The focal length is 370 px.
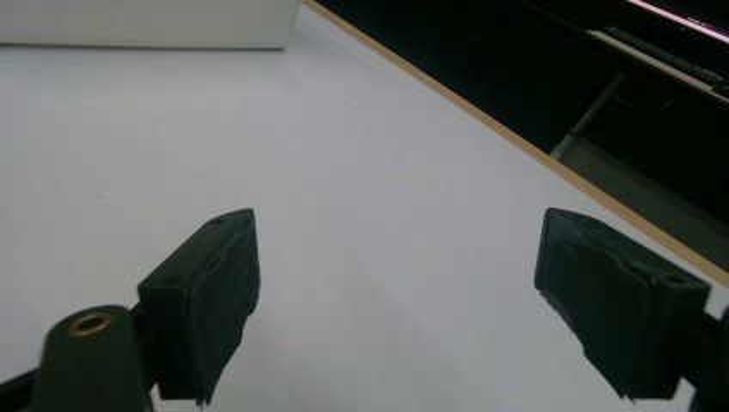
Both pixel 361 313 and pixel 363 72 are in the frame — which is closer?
pixel 361 313

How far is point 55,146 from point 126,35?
132 millimetres

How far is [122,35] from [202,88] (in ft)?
0.227

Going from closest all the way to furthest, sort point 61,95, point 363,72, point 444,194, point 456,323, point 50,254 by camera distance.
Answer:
1. point 50,254
2. point 456,323
3. point 61,95
4. point 444,194
5. point 363,72

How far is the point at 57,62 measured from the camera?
25.4 cm

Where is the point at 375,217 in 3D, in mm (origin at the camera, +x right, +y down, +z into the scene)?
(9, 7, 250)

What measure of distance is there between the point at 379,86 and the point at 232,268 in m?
0.375

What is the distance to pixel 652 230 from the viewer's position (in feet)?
1.395

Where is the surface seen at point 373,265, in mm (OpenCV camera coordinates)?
(6, 34, 217)

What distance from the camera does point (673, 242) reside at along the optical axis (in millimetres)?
421

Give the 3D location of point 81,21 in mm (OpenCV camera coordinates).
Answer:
(-197, -130, 259)

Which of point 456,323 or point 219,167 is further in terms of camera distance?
point 219,167

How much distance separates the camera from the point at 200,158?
0.233m

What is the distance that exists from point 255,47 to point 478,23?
1.274 m

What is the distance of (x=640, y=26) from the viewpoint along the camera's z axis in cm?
135.4

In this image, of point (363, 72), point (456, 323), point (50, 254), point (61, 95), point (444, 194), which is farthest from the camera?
point (363, 72)

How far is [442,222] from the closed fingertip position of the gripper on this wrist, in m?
0.167

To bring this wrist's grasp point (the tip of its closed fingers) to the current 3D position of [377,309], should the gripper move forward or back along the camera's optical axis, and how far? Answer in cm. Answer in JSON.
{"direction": "forward", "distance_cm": 8.3}

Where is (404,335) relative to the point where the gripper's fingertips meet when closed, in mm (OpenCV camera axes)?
(12, 57, 77)

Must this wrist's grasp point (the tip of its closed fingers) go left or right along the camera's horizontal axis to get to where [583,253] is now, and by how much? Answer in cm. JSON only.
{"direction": "right", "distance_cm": 4.0}

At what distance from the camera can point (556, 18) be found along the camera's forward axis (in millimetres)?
963

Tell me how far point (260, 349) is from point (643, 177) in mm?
1753

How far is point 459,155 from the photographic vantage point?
0.362m

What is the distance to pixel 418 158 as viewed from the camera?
0.328 meters

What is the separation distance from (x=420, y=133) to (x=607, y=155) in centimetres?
149.4

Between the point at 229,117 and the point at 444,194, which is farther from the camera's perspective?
the point at 444,194

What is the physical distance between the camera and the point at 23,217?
165 mm
